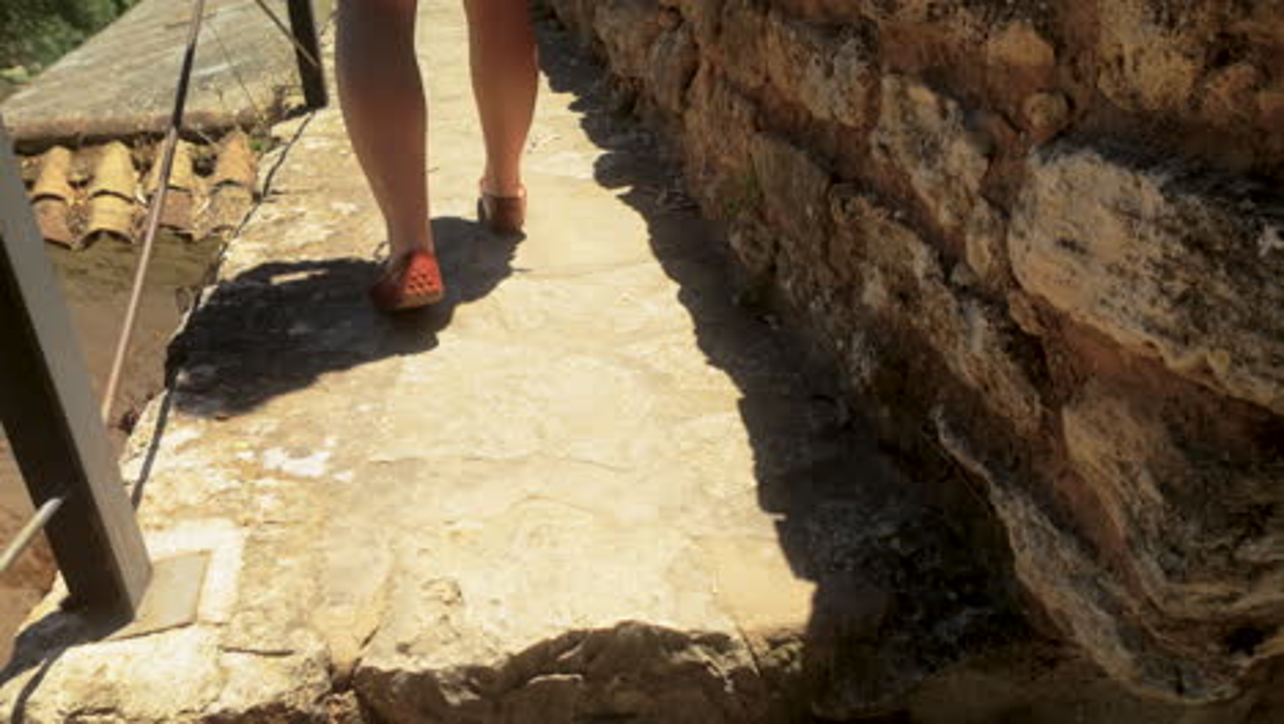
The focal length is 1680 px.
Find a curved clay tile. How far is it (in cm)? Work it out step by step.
Position in the image: (111, 196)
Edge pixels: (108, 231), (119, 143)
Span in the image = sqrt((119 - 108)**2 + (231 - 143)**2) = 89 px
Actual span ~ 22.6 cm
Distance = focal length * actual span / span in the image = 1680 * 22.6 / 89 = 426.6 cm
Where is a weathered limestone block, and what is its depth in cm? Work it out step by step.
Position in the image: (1087, 590)
Edge pixels: (936, 412), (1197, 700)
Span in the image = sqrt((1197 - 936)**2 + (700 - 412)**2) = 389 px
Actual span ~ 39.7 cm
Distance = focal length * actual span / span in the image = 1680 * 39.7 / 389 = 171.5 cm
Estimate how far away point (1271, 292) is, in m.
1.484
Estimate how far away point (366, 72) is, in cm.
227.1
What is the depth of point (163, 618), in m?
1.859
